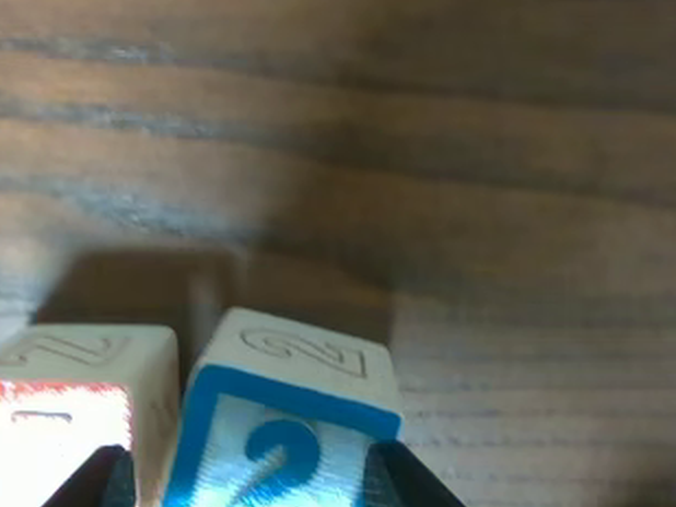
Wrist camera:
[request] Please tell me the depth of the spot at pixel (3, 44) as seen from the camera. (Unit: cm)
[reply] 11.8 cm
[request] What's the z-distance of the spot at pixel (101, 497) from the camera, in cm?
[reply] 7.8 cm
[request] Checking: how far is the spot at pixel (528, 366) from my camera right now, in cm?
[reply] 12.8 cm
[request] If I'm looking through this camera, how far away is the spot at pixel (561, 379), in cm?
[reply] 12.9 cm
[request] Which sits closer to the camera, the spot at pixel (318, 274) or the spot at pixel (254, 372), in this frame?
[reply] the spot at pixel (254, 372)
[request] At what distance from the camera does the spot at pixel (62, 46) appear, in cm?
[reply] 11.8 cm
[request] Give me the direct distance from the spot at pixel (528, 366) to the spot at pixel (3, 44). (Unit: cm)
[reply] 10.8 cm
